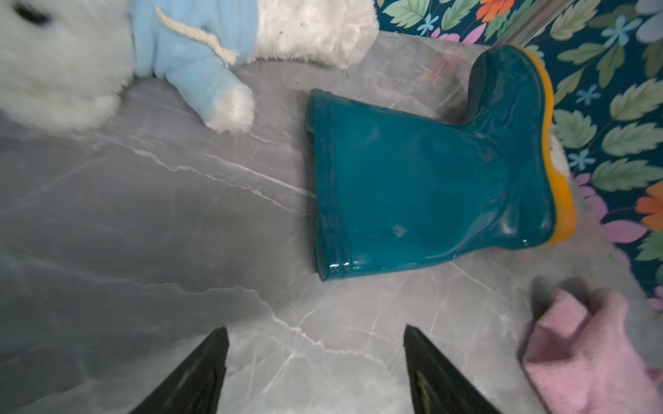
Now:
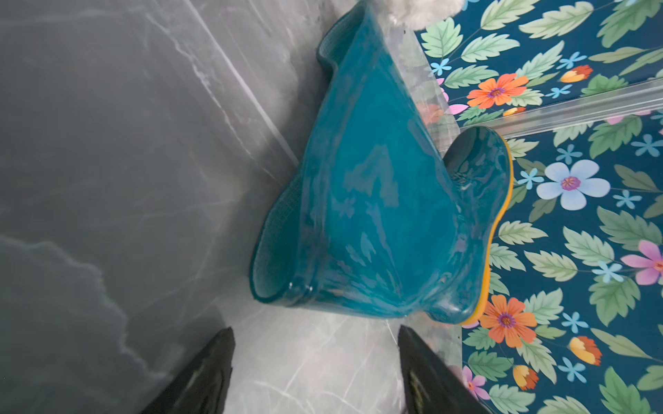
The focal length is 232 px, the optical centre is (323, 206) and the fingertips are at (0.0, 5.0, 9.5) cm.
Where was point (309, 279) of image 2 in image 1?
[341, 261]
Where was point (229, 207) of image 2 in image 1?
[293, 242]
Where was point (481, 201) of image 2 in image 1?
[512, 125]
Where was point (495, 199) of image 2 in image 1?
[533, 106]
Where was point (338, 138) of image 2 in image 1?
[332, 174]
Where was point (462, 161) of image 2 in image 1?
[480, 95]
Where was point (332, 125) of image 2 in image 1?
[325, 169]
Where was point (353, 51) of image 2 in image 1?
[317, 120]
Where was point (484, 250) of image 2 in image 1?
[538, 161]
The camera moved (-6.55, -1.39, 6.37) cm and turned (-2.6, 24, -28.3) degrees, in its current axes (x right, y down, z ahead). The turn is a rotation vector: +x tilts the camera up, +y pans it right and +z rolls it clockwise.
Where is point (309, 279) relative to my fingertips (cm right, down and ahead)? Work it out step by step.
Match in image 1: (341, 261)
Lens distortion: small
Without the rotation = (341, 261) rotated by (2.6, -24, 28.3) degrees = (216, 231)
Parallax in x = 216 − 309 = -93 px
Pixels from centre = 216 − 323 = -107 px
Depth = (focal length × move right − pixels from centre × move ahead) ÷ parallax = (232 × (-6.55) − (-107) × 6.37) ÷ (-93) = (-1519.6 − (-681.59)) ÷ (-93) = -838.01 ÷ (-93) = 9.0 cm
Right of the camera ≈ -0.5 cm
Down from the camera ≈ 2.6 cm
Offset = (right, down, depth) − fingertips = (-0.5, 2.6, 9.0) − (0.0, 5.0, 9.5) = (-0.5, -2.4, -0.5) cm
Between the fingers? no
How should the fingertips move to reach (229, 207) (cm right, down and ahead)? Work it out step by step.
Match in image 1: (293, 242)
Lens distortion: small
Without the rotation = (293, 242) rotated by (2.6, -24, 28.3) degrees = (172, 189)
Parallax in x = 172 − 229 = -57 px
Pixels from centre = 172 − 323 = -151 px
Depth = (focal length × move right − pixels from centre × move ahead) ÷ parallax = (232 × (-6.55) − (-151) × 6.37) ÷ (-57) = (-1519.6 − (-961.87)) ÷ (-57) = -557.73 ÷ (-57) = 9.8 cm
Right of the camera = (x − centre x) × depth ÷ focal length = (229 − 323) × 9.8 ÷ 232 = -4.0 cm
Down from the camera = (y − centre y) × depth ÷ focal length = (207 − 206) × 9.8 ÷ 232 = 0.0 cm
Offset = (right, down, depth) − fingertips = (-4.0, 0.0, 9.8) − (0.0, 5.0, 9.5) = (-4.0, -5.0, 0.3) cm
Between the fingers? no
